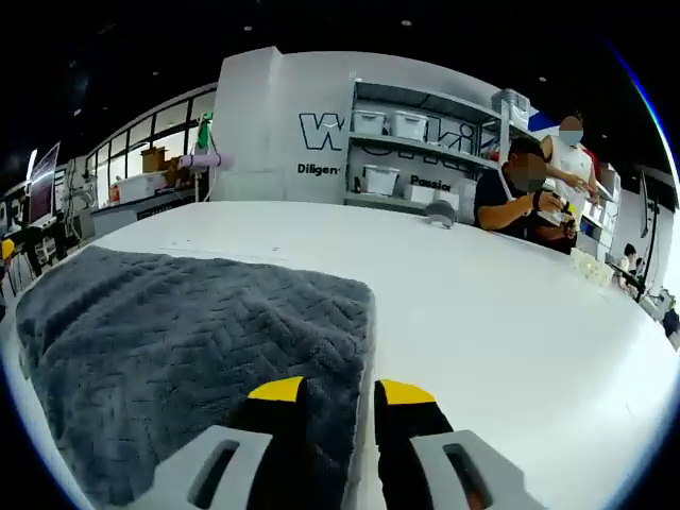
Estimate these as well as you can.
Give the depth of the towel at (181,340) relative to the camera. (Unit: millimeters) 144 mm.
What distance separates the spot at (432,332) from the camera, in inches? 7.8 in.
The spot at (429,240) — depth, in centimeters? 51.0 cm.
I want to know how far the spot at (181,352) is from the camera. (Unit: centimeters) 13.4 cm.
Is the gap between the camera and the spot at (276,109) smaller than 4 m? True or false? True.
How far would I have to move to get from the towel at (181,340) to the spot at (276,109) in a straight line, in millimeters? 2714 mm.
